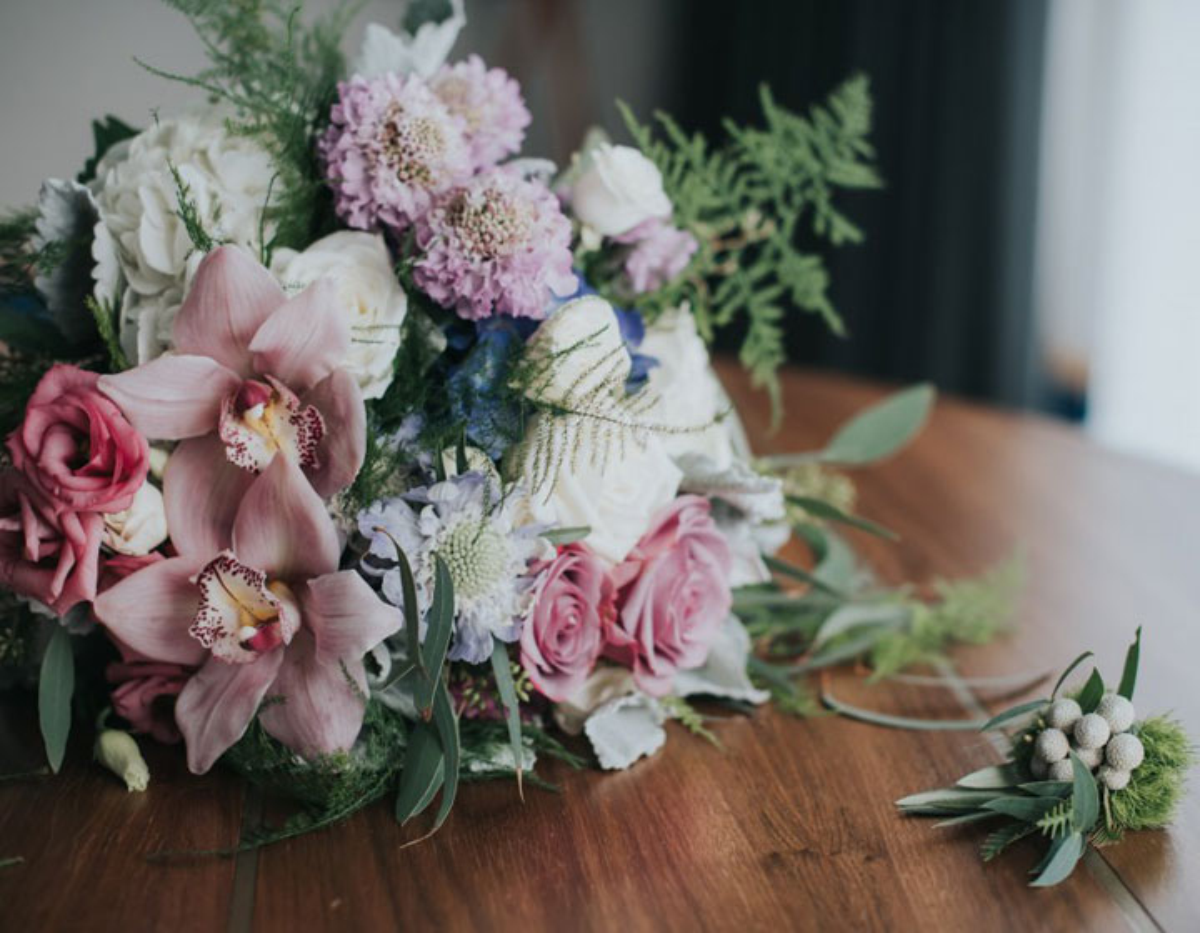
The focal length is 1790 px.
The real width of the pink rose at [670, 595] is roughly 0.042 m.
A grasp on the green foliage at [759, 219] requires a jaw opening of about 0.107 m.
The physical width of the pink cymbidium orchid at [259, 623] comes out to 0.091 m.
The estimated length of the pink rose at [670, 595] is 0.070 m.
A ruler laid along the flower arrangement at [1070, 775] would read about 0.093 m.
